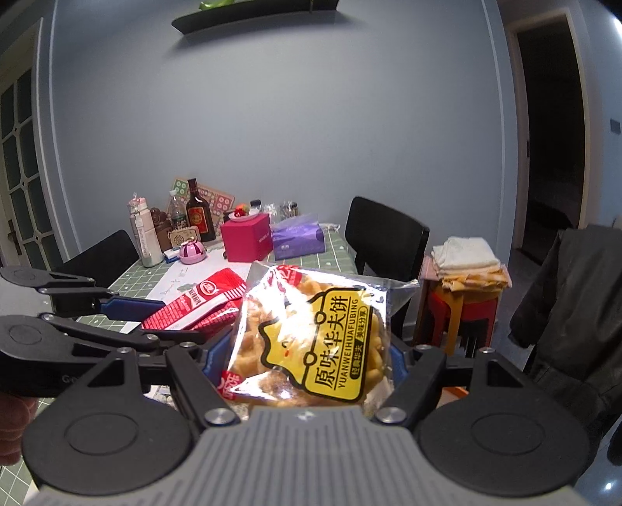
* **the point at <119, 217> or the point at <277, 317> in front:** point at <277, 317>
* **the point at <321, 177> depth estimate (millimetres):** 1059
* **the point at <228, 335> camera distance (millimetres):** 121
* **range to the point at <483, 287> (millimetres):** 818
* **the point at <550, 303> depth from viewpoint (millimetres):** 503
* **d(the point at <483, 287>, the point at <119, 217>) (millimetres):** 1448
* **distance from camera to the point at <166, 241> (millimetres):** 1035
